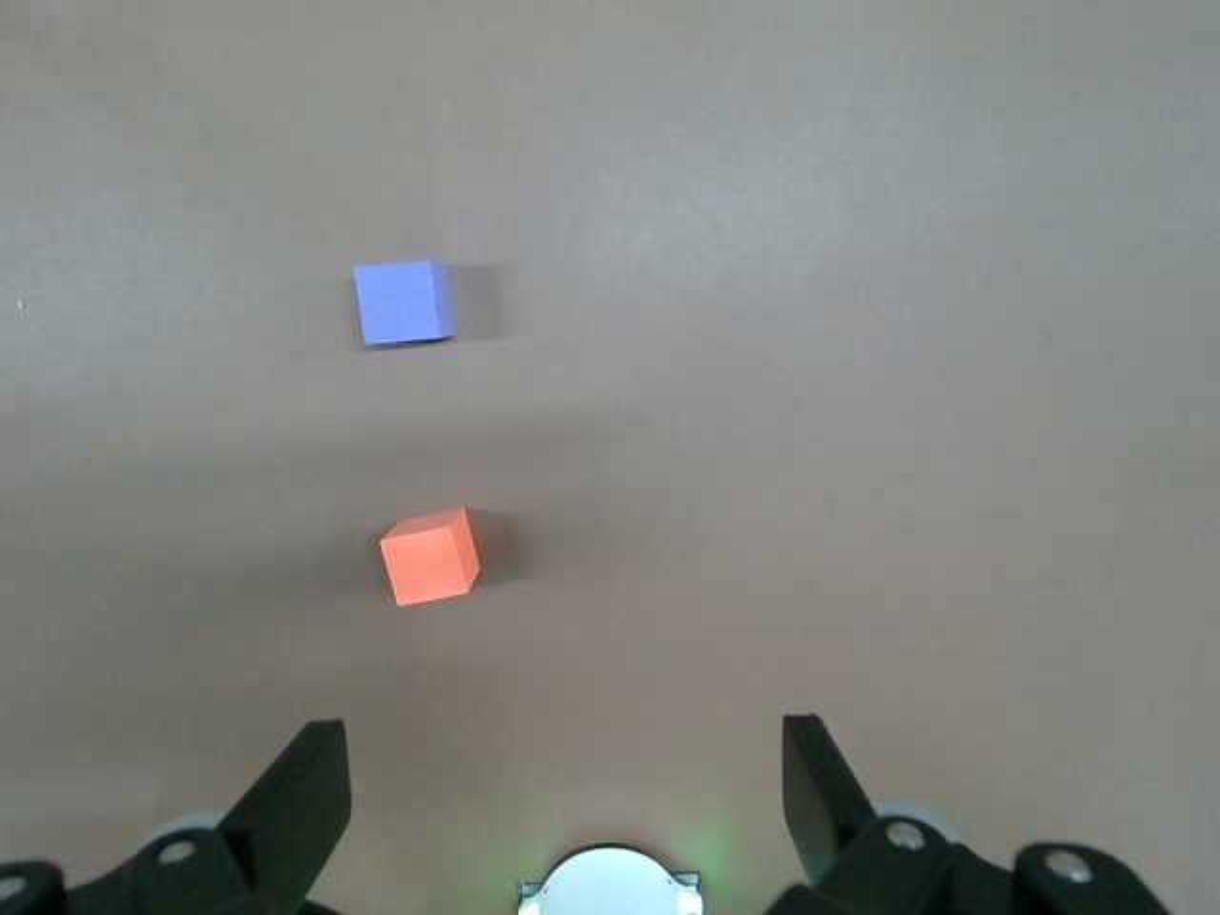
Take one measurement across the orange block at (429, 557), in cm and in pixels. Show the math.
Actual size ≈ 7.2 cm
Edges: (387, 566), (473, 549)
Size in the image = sqrt((473 - 387)^2 + (566 - 549)^2) = 88 px
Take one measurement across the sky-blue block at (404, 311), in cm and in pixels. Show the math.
Actual size ≈ 5.9 cm
Edges: (401, 264), (407, 342)
Size in the image = sqrt((407 - 401)^2 + (342 - 264)^2) = 78 px
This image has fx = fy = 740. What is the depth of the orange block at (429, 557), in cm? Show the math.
Depth = focal length * actual size / size in the image = 740 * 7.2 / 88 = 60.5 cm
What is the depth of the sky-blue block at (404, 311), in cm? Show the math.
Depth = focal length * actual size / size in the image = 740 * 5.9 / 78 = 56.0 cm
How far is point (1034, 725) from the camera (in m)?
0.716
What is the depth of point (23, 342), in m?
0.640
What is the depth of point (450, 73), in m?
0.594
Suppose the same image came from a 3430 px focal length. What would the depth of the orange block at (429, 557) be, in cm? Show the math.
Depth = focal length * actual size / size in the image = 3430 * 7.2 / 88 = 280.6 cm
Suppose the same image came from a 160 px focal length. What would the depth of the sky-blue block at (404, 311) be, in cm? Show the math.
Depth = focal length * actual size / size in the image = 160 * 5.9 / 78 = 12.1 cm
